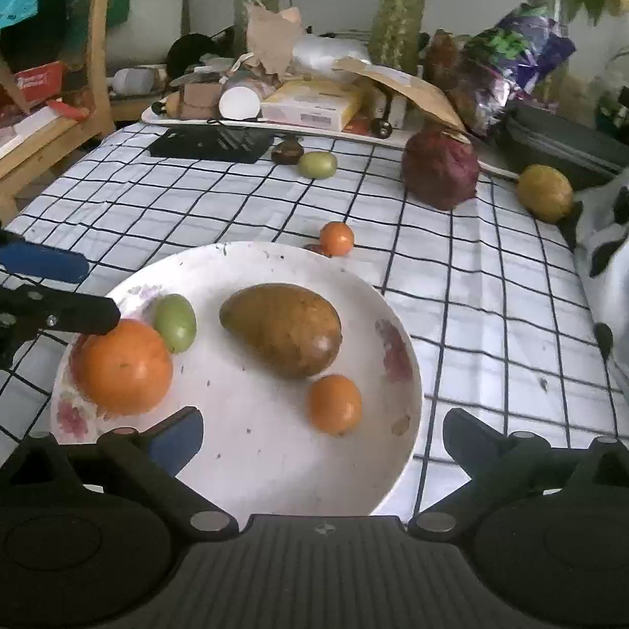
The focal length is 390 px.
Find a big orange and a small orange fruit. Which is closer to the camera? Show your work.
Big orange: at (122, 370), depth ≈ 16.6 cm
Small orange fruit: at (333, 397), depth ≈ 18.8 cm
Depths: 16.6 < 18.8
Answer: big orange
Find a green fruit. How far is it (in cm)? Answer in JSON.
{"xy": [176, 323], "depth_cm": 21.4}
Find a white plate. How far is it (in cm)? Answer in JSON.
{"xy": [262, 458], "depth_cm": 18.8}
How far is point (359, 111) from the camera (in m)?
0.465
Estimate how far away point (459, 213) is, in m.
0.344
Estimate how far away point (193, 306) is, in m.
0.246
